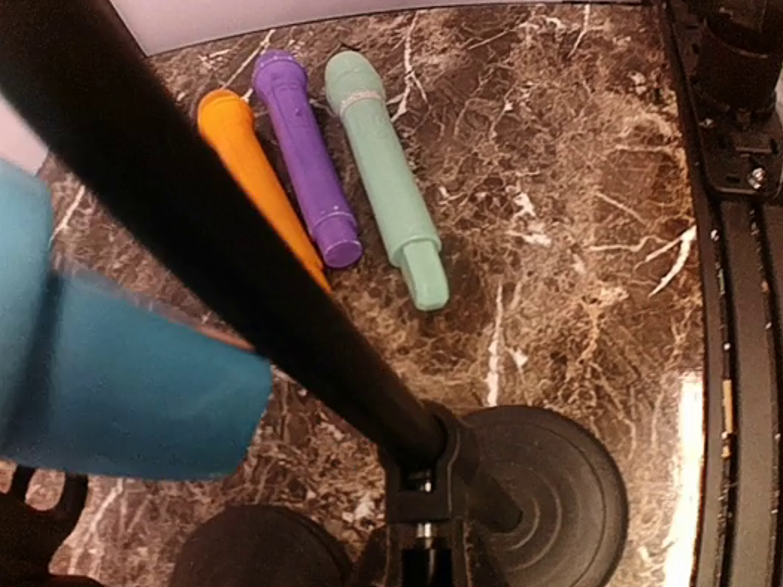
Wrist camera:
the purple microphone at (281, 81) offset from fingertips along pointing direction:
357 mm.
the green microphone at (354, 82) depth along approach from fingertips:
326 mm.
the purple microphone at (281, 81) alignment move from the gripper axis:
Left 114 mm and up 76 mm.
side offset from the fingertips to the green microphone at (354, 82):
Left 50 mm.
